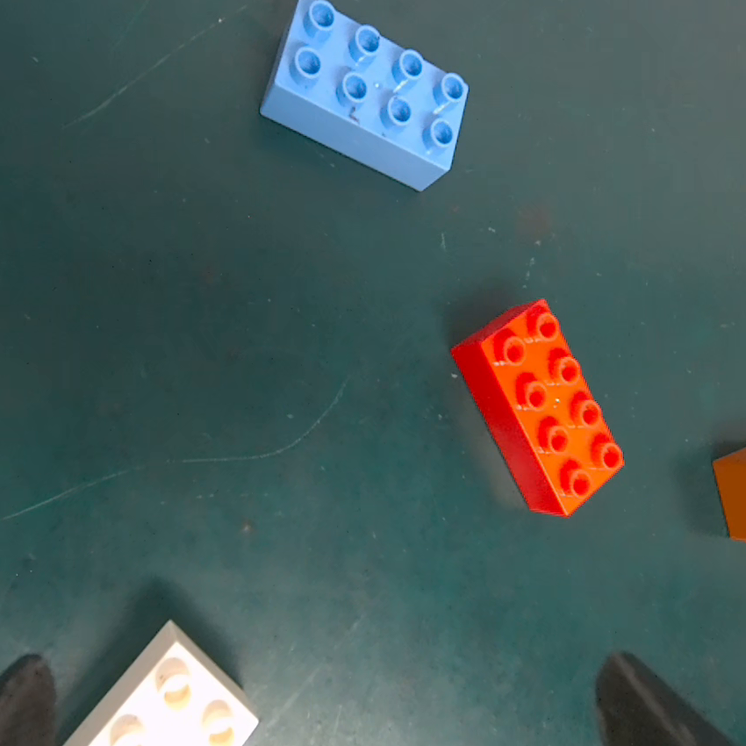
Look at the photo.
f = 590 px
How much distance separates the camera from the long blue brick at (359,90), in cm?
It's roughly 18cm from the lens.
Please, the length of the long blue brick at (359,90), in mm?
That's around 62mm.
